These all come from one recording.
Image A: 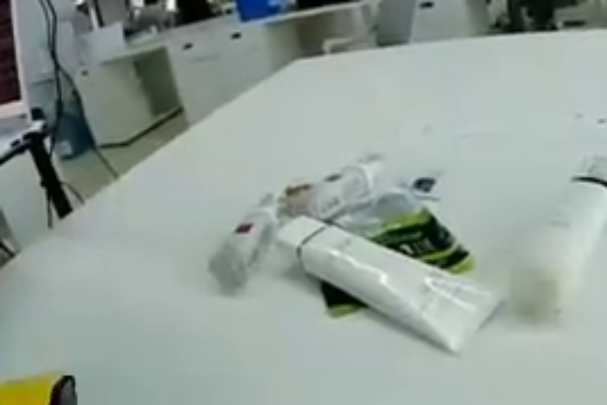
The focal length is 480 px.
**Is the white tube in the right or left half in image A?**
Right

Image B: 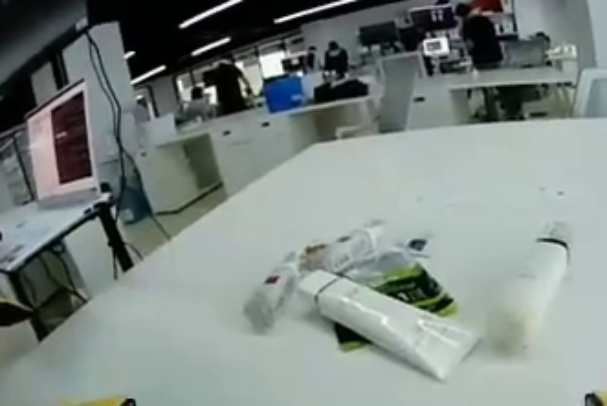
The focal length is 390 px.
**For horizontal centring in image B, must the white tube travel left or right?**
Left

